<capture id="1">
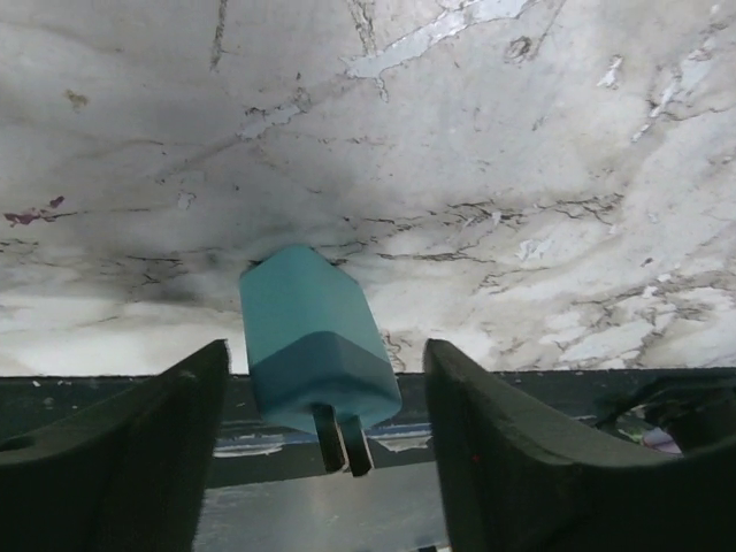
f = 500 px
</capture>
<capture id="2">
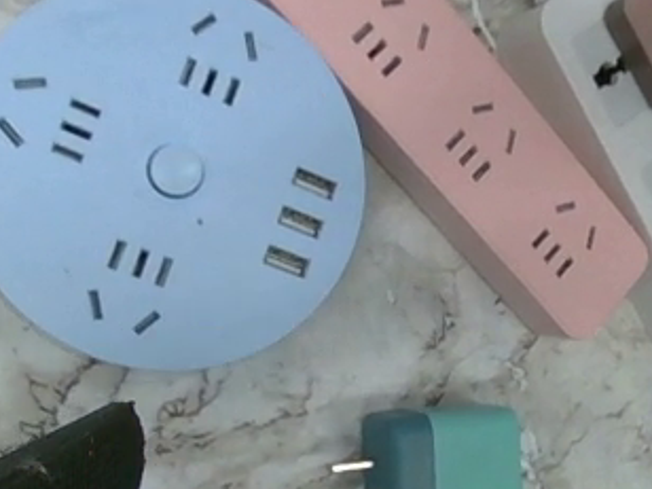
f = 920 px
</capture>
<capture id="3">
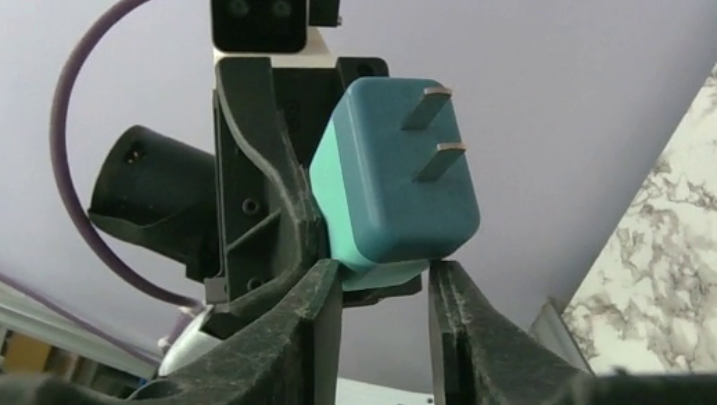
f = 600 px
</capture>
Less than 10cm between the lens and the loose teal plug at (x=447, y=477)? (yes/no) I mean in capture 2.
No

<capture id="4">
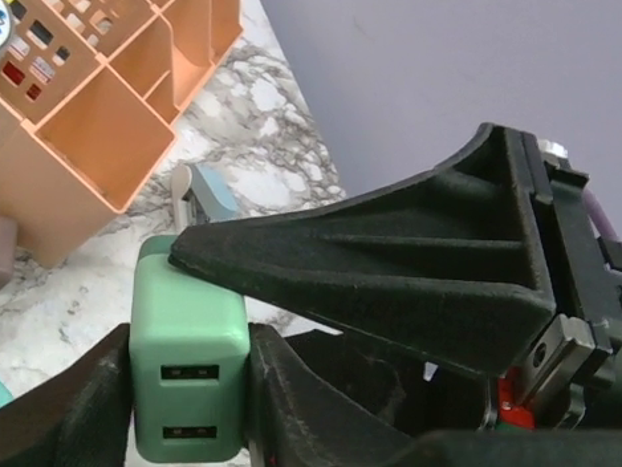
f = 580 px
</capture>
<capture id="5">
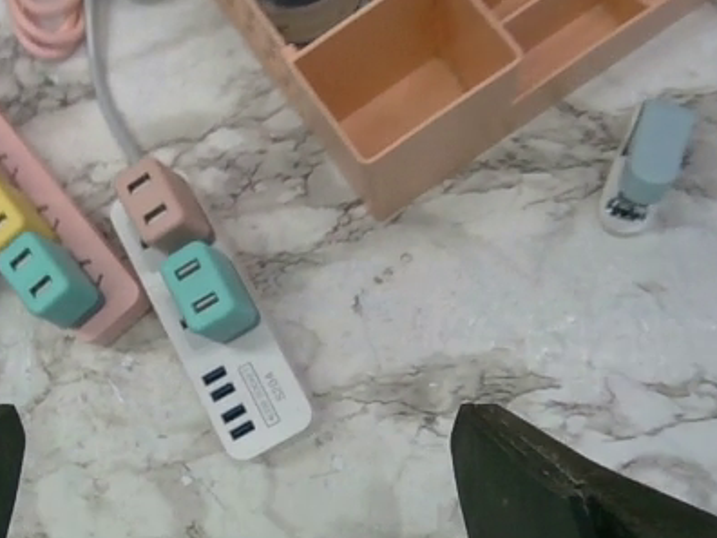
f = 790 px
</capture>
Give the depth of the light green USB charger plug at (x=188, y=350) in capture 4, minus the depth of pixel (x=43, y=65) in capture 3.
-62.2cm

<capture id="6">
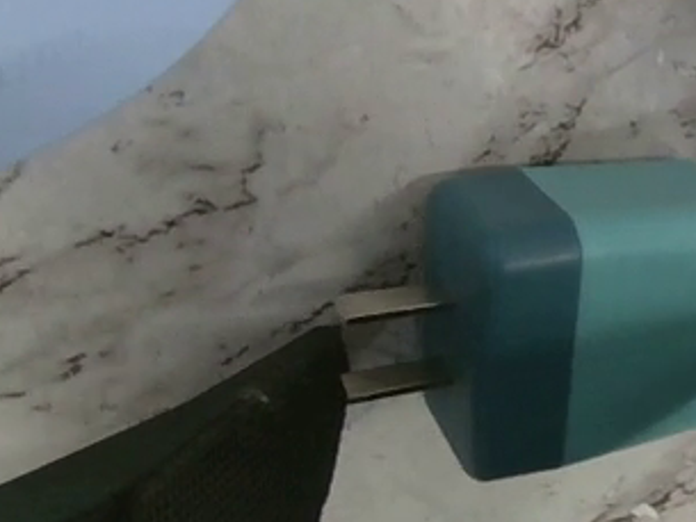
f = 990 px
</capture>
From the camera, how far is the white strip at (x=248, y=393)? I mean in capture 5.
~38.7cm

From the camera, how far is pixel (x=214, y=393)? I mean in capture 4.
~12.4cm

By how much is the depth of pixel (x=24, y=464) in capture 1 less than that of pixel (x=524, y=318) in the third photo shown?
75.9cm

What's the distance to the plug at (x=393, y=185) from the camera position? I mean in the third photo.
~12.8cm

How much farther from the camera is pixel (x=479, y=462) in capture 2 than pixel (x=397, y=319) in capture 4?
15.0cm

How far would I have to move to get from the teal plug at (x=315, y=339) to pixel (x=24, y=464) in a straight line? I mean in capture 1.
~7.7cm

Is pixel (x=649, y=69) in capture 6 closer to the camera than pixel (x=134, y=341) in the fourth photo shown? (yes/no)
No

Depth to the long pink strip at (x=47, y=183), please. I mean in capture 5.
~42.9cm

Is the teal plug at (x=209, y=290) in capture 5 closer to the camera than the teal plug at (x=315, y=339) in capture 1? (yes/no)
No

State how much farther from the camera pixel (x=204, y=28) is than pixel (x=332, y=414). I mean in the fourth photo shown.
~39.4cm

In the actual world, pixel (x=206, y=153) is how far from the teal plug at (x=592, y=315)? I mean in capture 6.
~5.6cm

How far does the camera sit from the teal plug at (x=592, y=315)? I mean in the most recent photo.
~12.9cm

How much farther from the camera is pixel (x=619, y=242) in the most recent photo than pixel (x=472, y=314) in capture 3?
2.5cm

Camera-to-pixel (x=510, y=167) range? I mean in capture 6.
~15.0cm

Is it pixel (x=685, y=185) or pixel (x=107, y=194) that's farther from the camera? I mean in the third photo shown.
Pixel (x=685, y=185)

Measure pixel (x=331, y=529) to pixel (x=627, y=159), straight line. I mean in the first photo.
~41.0cm

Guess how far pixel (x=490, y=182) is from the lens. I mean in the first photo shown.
~14.6cm

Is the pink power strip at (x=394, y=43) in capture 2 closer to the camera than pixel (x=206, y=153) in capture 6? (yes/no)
No

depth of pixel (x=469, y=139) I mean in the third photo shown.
~74.0cm

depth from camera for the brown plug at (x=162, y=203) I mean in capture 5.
~36.5cm

